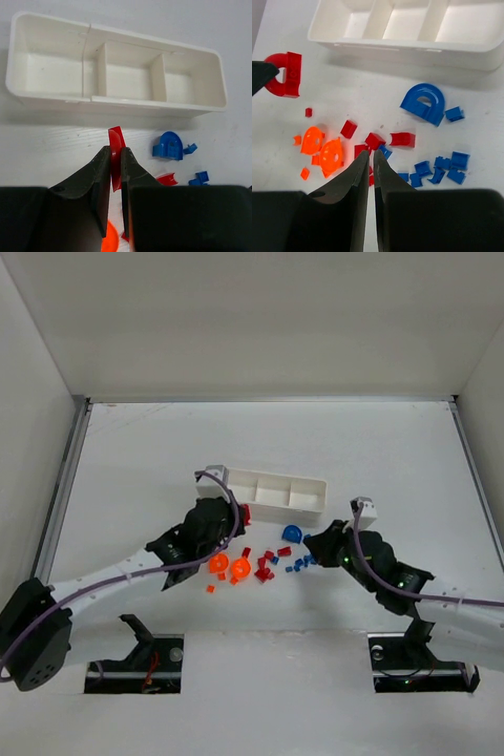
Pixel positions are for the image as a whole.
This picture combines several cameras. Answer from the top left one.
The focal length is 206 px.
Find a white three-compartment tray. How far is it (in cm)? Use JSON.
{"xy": [116, 100], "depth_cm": 23.1}
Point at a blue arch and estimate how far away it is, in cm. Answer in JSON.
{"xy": [168, 146], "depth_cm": 29.4}
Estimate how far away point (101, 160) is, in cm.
11.1
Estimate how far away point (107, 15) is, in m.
0.330
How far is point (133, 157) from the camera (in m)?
0.119
